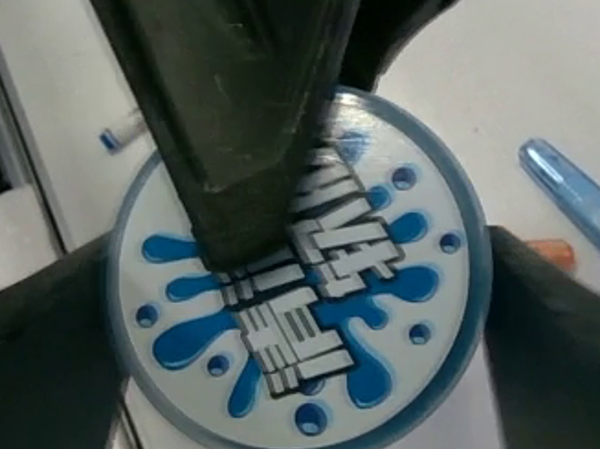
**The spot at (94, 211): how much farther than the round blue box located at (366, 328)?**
0.408 m

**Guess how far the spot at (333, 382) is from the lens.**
0.117 m

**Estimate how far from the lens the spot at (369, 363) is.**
0.116 m

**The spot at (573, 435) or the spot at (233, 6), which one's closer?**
the spot at (573, 435)

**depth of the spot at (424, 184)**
0.119 m

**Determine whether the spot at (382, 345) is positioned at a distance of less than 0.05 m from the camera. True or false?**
false

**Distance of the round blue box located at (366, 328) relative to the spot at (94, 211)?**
0.438 m

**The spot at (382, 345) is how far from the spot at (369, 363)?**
0.004 m

